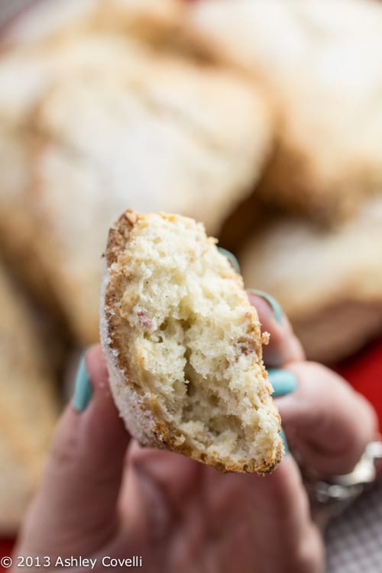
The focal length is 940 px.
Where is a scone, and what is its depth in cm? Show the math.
Pixel: (186, 347)
Edge pixels: (133, 212), (236, 471)
Size in pixels = sqrt((236 - 133)**2 + (471 - 212)**2) = 279 px
Real size ~ 6.8 cm
Depth = focal length * real size / size in pixels = 940 * 6.8 / 279 = 22.9 cm
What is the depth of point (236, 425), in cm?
23.0
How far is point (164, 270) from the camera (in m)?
0.23
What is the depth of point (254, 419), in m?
0.22
